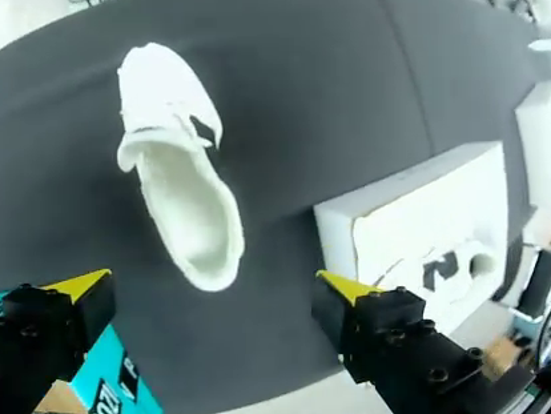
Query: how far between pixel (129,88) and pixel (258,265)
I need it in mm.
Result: 277
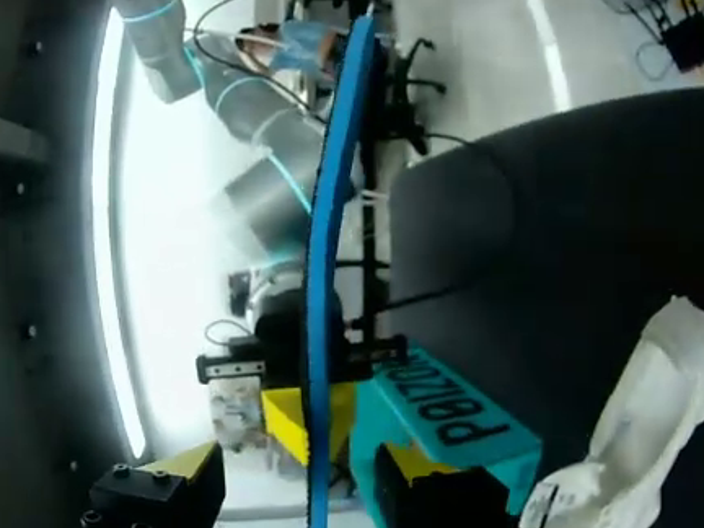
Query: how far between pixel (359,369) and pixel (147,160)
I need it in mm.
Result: 3247
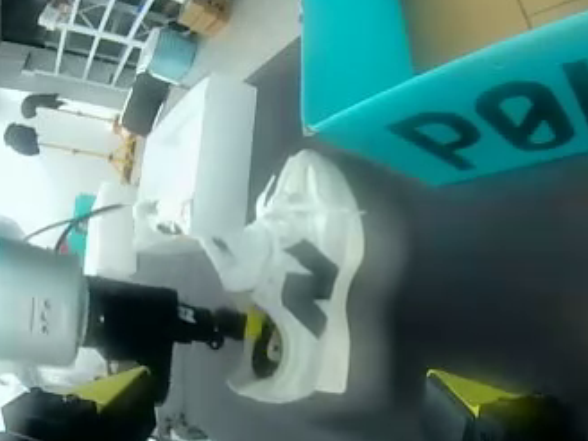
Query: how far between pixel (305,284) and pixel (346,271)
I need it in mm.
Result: 47
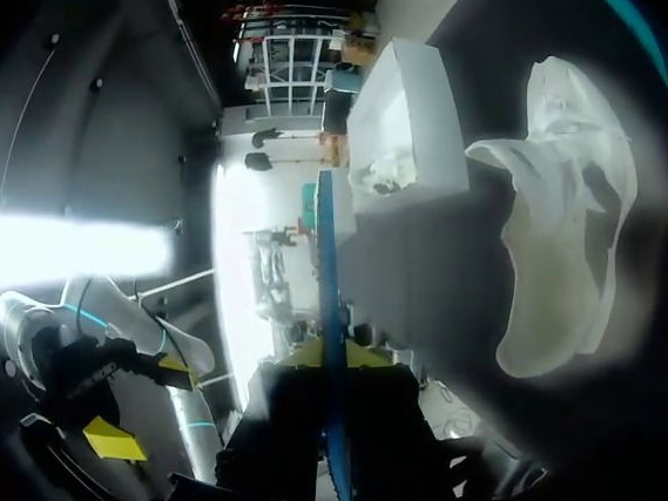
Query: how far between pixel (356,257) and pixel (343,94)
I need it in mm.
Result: 1058
